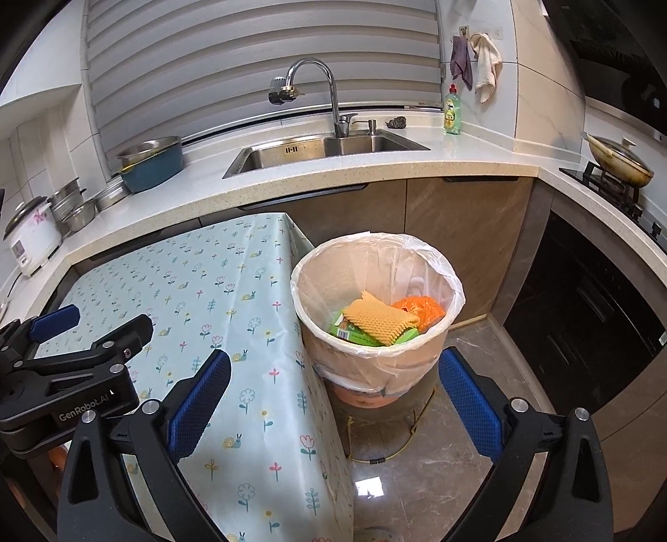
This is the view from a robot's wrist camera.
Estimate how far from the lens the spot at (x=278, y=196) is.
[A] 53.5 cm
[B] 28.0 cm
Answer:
A
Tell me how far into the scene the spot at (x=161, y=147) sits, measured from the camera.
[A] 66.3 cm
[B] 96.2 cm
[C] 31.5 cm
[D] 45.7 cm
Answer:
A
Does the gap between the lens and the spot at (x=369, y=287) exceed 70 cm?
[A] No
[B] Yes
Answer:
A
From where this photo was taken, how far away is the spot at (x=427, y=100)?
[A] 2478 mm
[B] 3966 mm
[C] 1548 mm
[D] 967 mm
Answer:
D
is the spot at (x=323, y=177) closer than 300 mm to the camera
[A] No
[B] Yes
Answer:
A
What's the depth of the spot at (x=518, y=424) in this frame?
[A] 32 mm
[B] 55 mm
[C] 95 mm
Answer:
B
